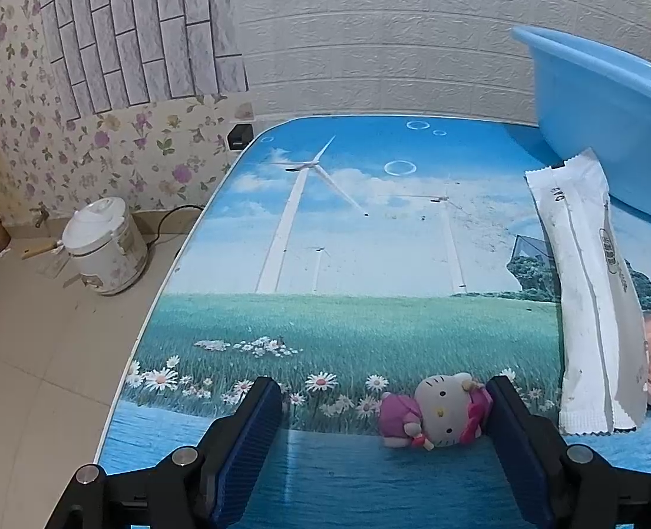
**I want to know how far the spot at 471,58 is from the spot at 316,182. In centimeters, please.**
They're about 61.0 cm apart.

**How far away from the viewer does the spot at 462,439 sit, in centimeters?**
Around 9.2 cm.

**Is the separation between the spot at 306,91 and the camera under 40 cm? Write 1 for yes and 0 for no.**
0

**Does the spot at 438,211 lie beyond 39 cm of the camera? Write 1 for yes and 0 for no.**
0

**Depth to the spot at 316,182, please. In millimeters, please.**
232 mm from the camera.

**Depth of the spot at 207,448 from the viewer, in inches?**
Roughly 3.0 in from the viewpoint.

